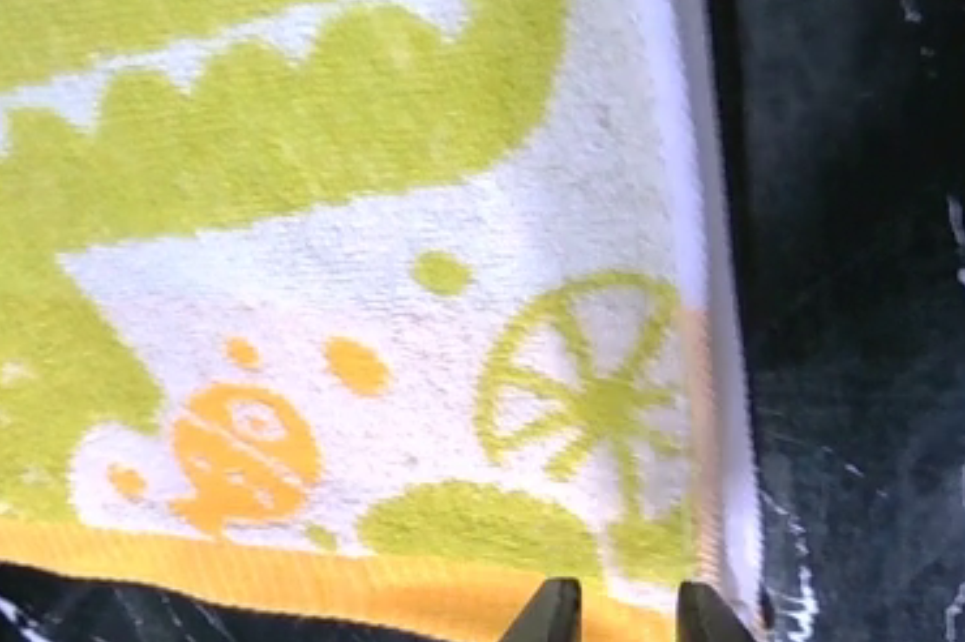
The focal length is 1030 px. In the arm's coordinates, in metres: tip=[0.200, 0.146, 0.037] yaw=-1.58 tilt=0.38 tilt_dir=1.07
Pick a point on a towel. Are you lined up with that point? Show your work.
Towel: at (254, 259)
Spot straight below the gripper: (678, 499)
Error right in the picture ≈ -0.070 m
Error up in the picture ≈ 0.033 m
Picture right, in the arm's axes = (cos(yaw), sin(yaw)) = (cos(-1.58), sin(-1.58)) = (-0.009, -1.000)
Picture up, in the arm's axes = (-sin(yaw), cos(yaw)) = (1.000, -0.009)
Move = error right · picture right + error up · picture up = -0.070 · (-0.009, -1.000) + 0.033 · (1.000, -0.009) = (0.034, 0.070) m
Goal = tip + move = (0.200, 0.146) + (0.034, 0.070) = (0.234, 0.216) m
Length of the move = √(0.034² + 0.070²) = 0.078 m
Lined up (within 0.02 m)? 0.078 ≥ 0.02, so no
